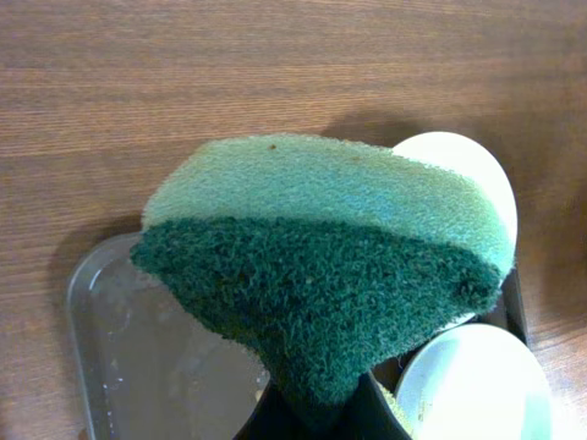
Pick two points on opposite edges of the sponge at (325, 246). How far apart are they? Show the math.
Real span ~ 4.4 cm
Edge pixels: (241, 344), (402, 158)
Span in pixels = sqrt((402 - 241)**2 + (344 - 158)**2) = 246 px
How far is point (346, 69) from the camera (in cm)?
38.6
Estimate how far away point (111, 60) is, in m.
0.318
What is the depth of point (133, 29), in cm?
32.4
